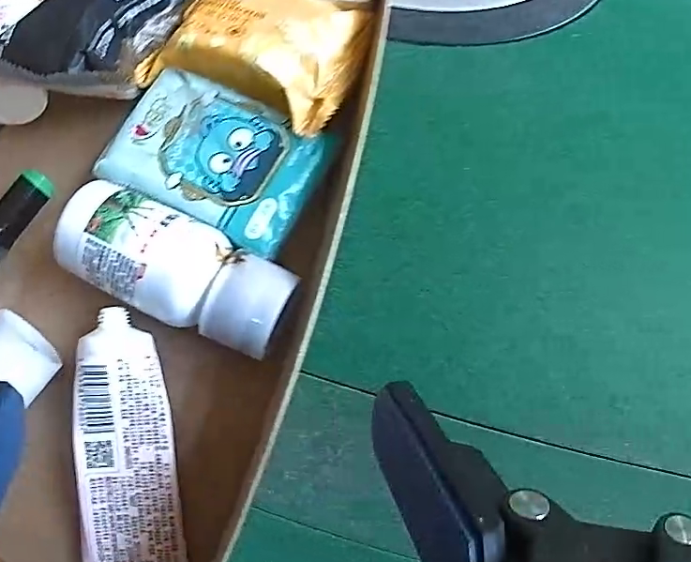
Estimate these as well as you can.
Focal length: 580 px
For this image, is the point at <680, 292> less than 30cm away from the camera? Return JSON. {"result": true}
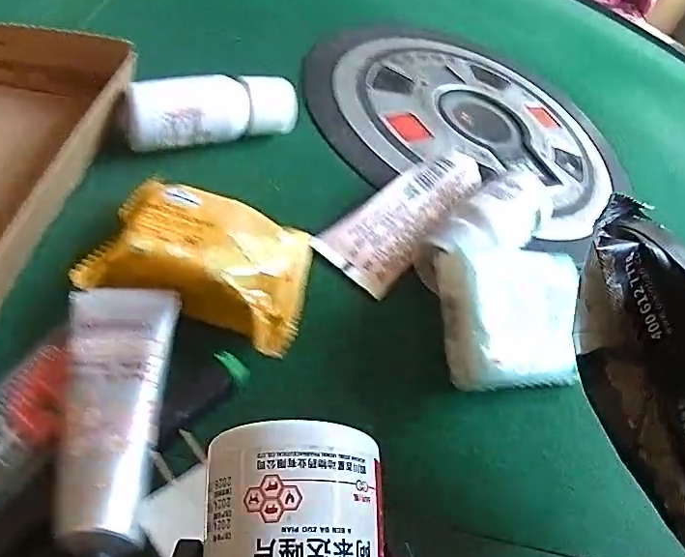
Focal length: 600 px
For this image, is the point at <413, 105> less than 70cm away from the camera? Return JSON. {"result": true}
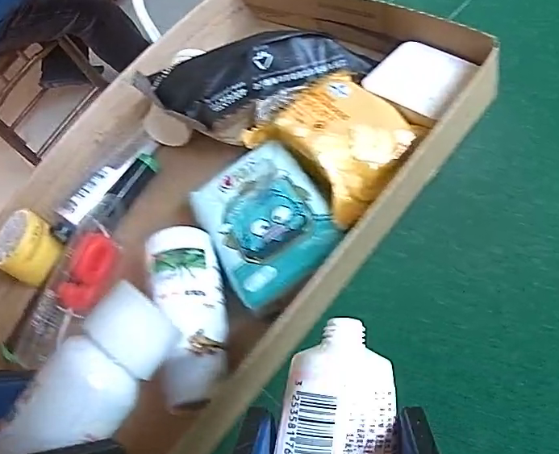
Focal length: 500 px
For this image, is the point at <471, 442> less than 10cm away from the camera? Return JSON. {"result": false}
